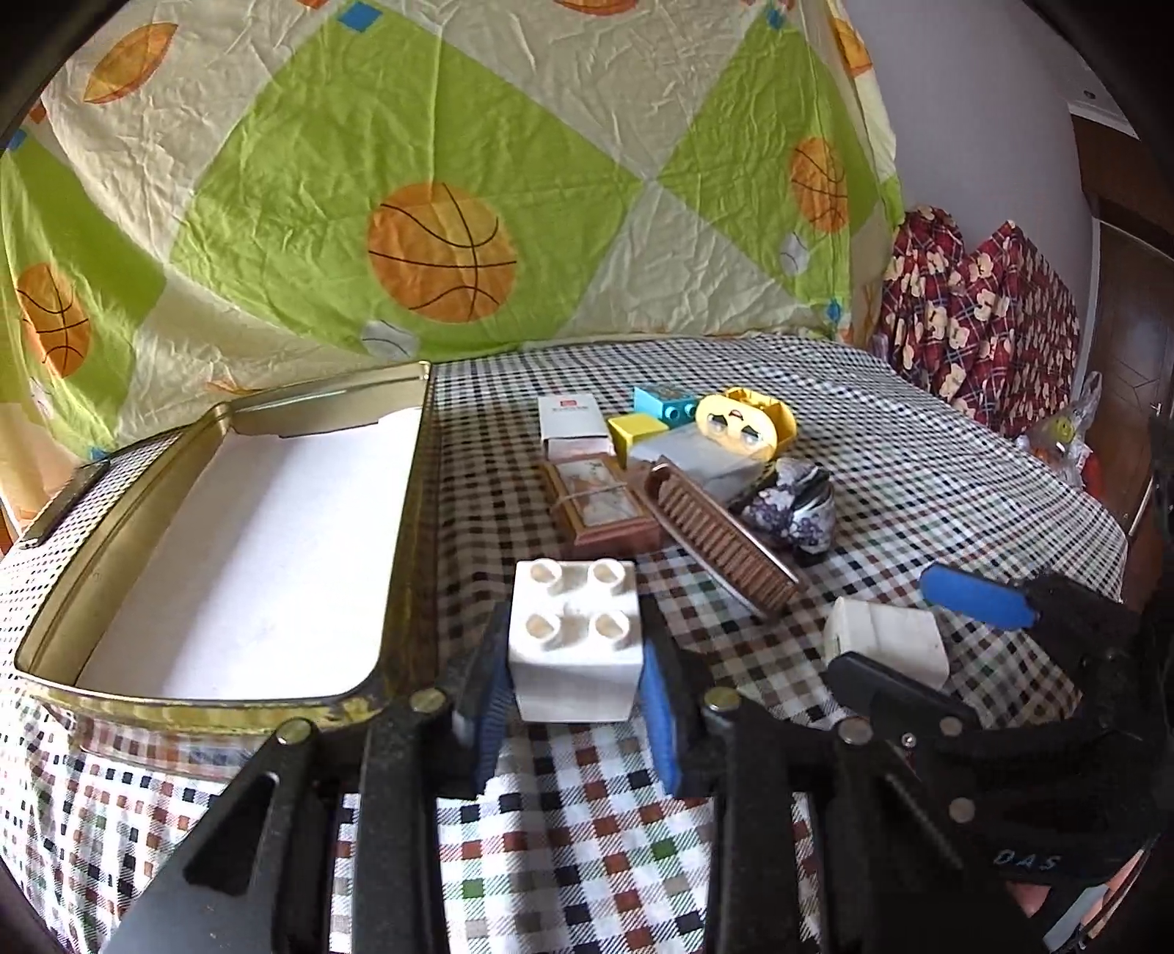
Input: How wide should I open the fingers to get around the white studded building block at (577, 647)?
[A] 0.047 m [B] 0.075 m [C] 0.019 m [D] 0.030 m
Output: D
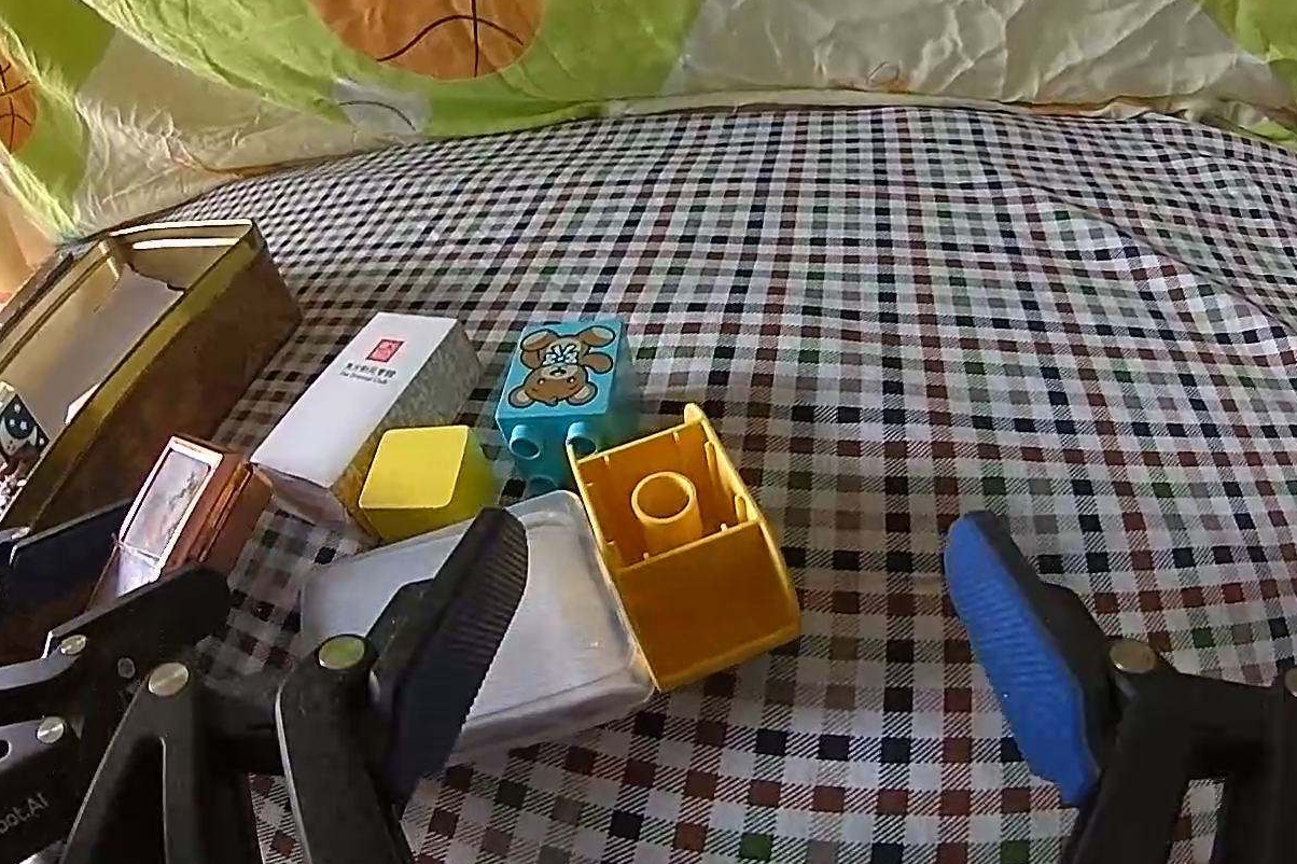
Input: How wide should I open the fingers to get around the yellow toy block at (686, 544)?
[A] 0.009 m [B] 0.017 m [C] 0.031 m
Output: C
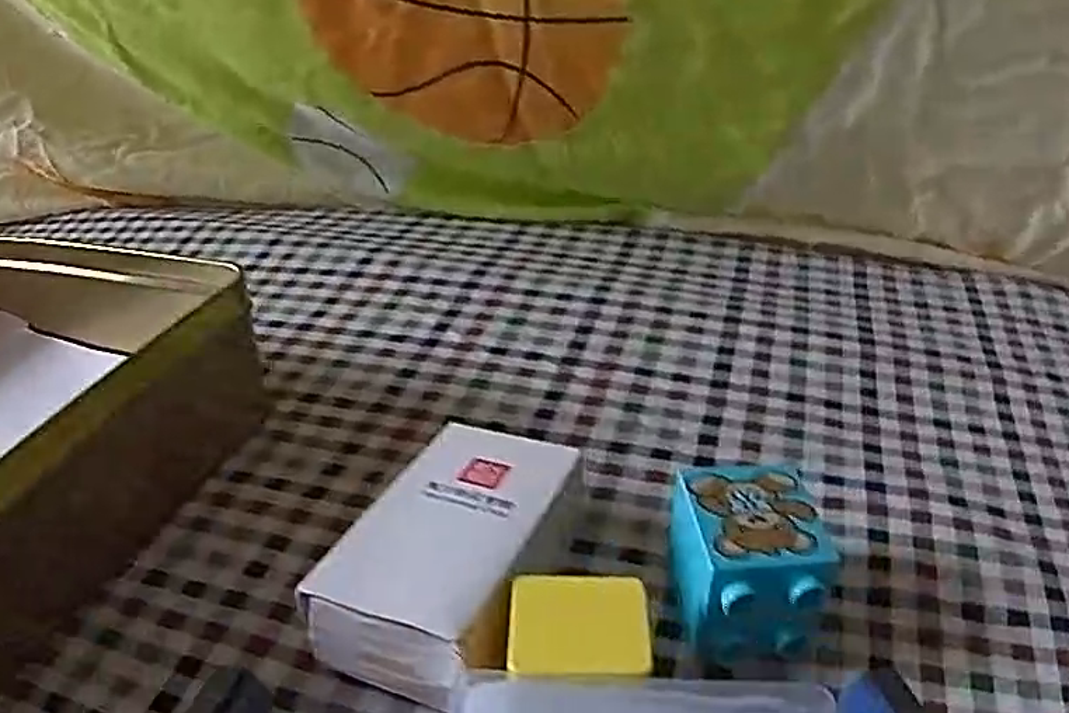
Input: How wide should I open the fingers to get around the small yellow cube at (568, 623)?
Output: 0.030 m
